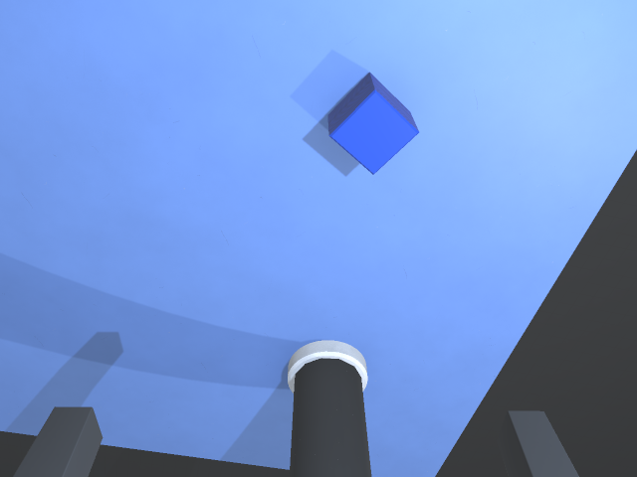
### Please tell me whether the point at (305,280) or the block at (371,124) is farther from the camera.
The point at (305,280)

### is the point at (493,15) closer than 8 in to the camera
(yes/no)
No

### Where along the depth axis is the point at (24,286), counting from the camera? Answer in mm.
526 mm

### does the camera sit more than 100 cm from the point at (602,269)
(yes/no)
Yes

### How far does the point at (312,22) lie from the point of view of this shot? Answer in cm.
38.8 cm

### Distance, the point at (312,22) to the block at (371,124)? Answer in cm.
9.0 cm

